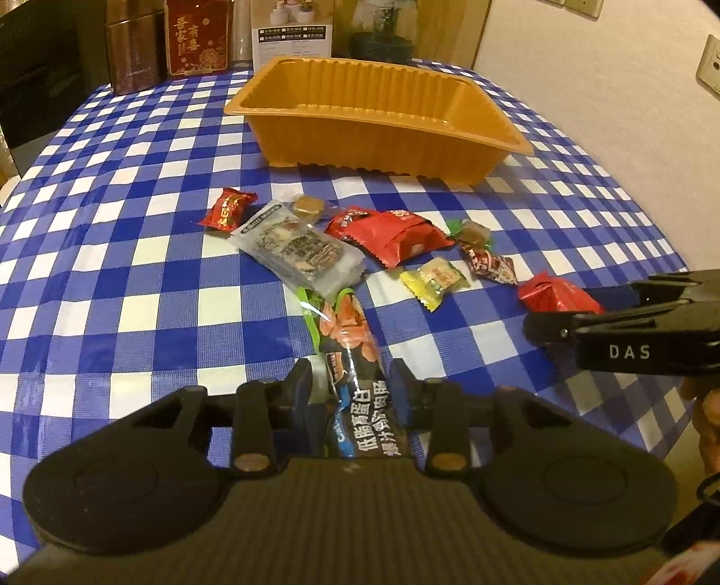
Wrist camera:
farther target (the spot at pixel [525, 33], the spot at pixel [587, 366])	The spot at pixel [525, 33].
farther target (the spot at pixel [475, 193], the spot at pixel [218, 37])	The spot at pixel [218, 37].
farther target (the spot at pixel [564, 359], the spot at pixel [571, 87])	The spot at pixel [571, 87].
